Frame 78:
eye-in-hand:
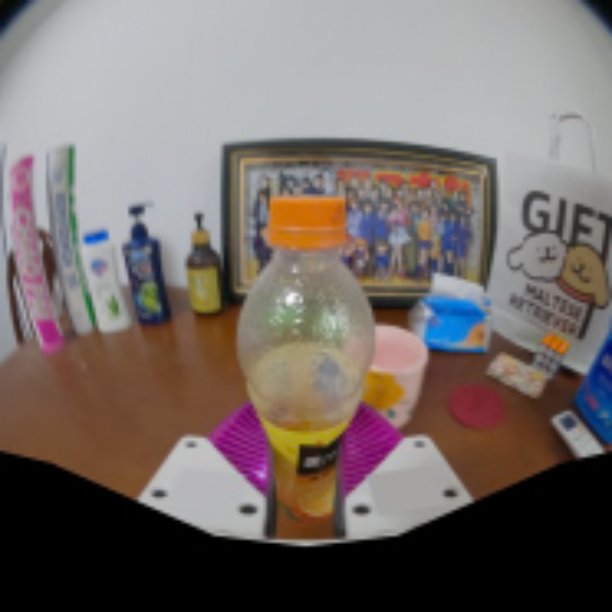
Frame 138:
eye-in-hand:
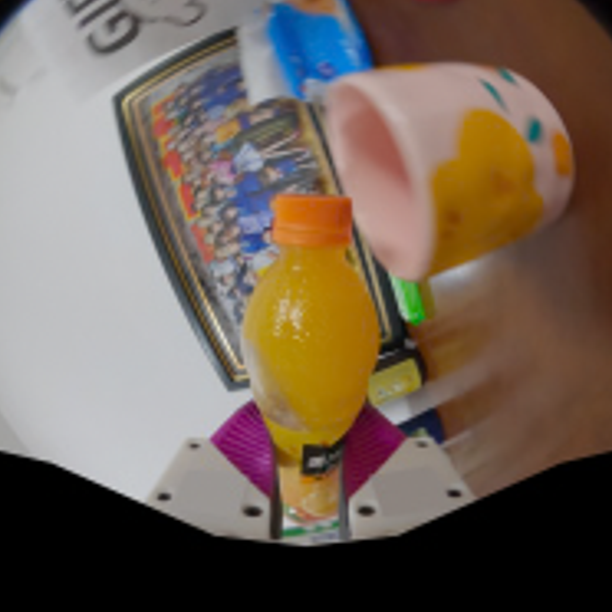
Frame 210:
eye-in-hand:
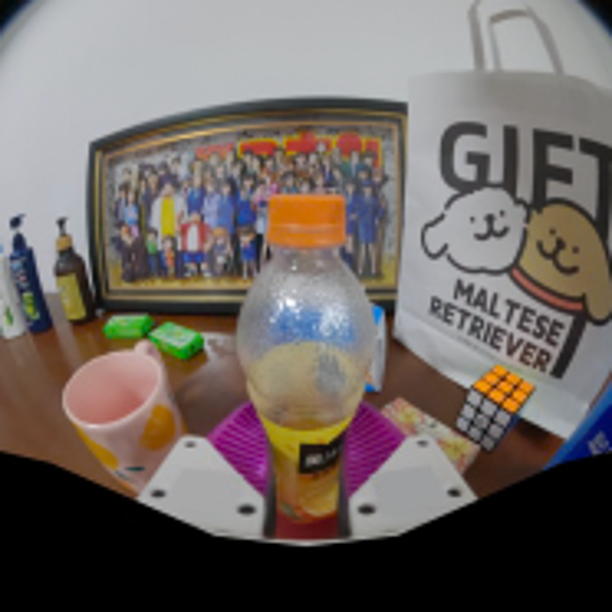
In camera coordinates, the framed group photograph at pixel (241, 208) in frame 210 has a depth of 43 cm.
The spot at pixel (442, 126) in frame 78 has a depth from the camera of 52 cm.
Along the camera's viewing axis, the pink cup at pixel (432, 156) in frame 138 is 7 cm out.
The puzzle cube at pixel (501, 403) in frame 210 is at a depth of 19 cm.
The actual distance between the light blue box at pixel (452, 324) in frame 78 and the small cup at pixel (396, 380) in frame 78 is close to 24 cm.
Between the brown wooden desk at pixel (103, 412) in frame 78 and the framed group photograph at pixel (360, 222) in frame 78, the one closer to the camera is the brown wooden desk.
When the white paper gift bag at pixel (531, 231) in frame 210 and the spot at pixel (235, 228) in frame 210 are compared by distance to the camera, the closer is the white paper gift bag at pixel (531, 231) in frame 210.
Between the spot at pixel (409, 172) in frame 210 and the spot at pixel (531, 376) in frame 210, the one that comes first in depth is the spot at pixel (531, 376) in frame 210.
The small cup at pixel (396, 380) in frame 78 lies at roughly 27 cm from the camera.
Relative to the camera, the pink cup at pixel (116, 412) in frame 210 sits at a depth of 21 cm.
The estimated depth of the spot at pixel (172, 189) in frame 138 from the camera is 41 cm.
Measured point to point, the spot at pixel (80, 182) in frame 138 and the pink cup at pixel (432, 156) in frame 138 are 66 cm apart.
